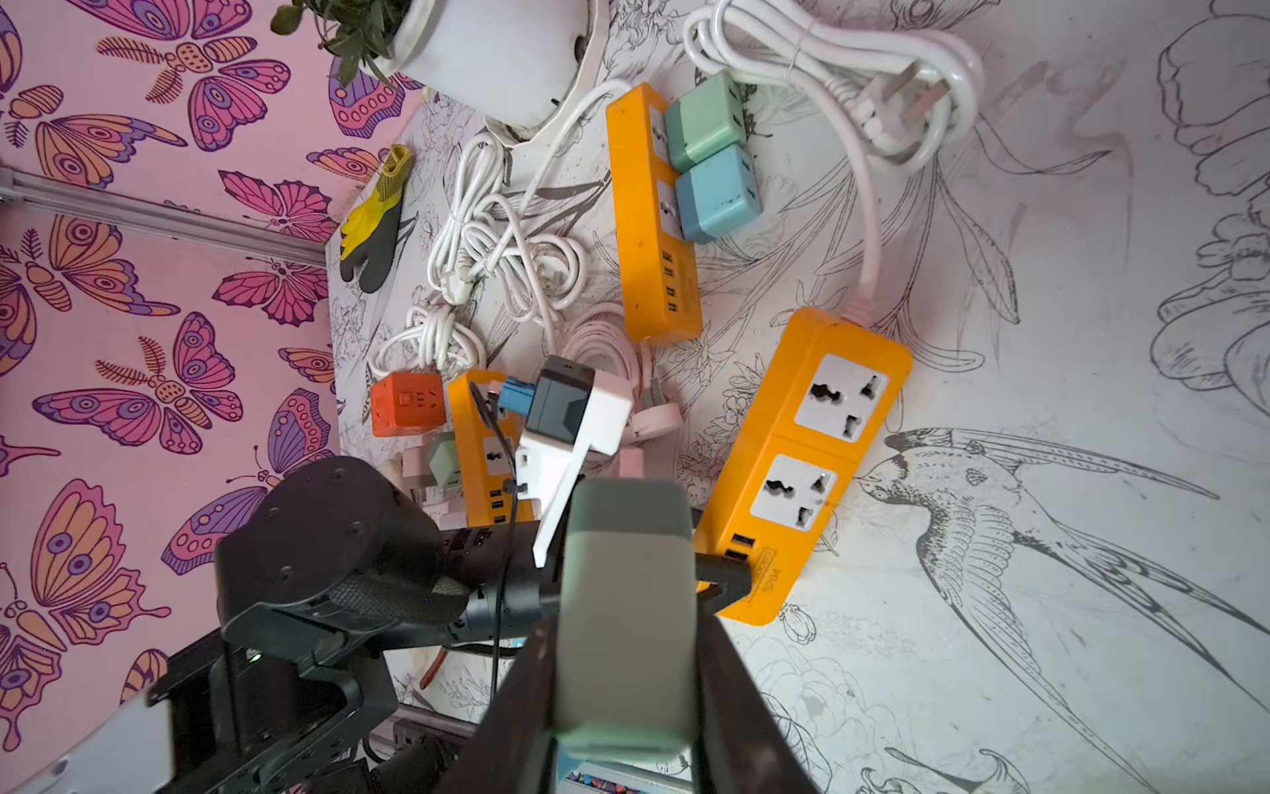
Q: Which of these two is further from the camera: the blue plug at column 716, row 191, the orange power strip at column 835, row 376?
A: My answer is the blue plug.
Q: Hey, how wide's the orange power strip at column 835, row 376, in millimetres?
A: 57 millimetres wide.
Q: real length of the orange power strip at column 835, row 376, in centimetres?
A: Best guess, 12.1 centimetres.
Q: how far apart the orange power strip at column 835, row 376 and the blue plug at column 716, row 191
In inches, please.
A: approx 5.4 inches
